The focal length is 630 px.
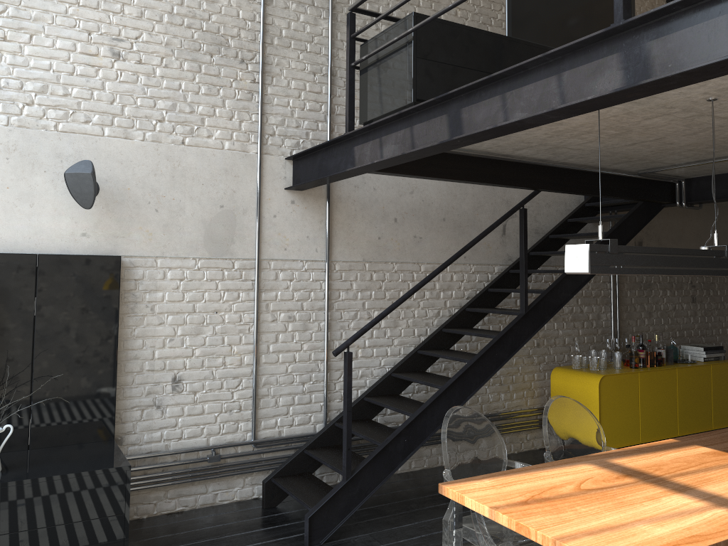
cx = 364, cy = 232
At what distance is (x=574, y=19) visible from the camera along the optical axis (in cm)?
452

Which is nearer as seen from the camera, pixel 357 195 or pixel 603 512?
pixel 603 512

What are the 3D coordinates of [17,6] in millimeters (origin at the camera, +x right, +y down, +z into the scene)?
(-2177, -1420, 3952)

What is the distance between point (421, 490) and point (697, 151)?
313 centimetres

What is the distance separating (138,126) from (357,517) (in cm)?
301

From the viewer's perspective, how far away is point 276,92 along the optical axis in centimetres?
478

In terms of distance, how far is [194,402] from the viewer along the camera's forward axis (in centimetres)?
436

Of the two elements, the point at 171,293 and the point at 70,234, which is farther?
the point at 171,293

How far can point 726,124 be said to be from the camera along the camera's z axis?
354 cm

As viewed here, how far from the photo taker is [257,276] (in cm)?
460

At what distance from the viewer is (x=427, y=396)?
209 inches

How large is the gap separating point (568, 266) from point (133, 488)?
10.5 ft

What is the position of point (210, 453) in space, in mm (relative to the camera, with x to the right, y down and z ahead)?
(-1068, 1546, 4384)

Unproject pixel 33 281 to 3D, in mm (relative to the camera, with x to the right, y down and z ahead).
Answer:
(-2007, 302, 3823)

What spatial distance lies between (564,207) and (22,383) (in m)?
4.87

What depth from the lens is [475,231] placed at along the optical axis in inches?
223

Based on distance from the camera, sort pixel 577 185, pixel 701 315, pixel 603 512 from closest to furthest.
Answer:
pixel 603 512, pixel 577 185, pixel 701 315

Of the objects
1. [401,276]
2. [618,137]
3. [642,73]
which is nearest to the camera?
[642,73]

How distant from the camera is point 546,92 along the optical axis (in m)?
2.56

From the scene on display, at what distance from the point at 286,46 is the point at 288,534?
344 centimetres

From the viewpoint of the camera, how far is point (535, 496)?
2.52 m

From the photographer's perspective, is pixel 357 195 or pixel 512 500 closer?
pixel 512 500

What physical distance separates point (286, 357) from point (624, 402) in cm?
307
